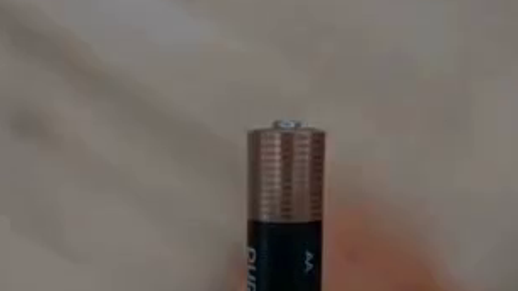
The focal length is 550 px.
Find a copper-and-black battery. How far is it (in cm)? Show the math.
Pixel: (288, 144)
Endpoints: (248, 256), (321, 257)
Apparent size = √((321 − 248)² + (257 − 256)²) = 73 px
Real size ≈ 1.3 cm
Depth = focal length × real size / apparent size = 550 × 1.3 / 73 = 9.8 cm
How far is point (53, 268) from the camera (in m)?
0.285
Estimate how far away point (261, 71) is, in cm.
23.5
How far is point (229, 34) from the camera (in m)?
0.231
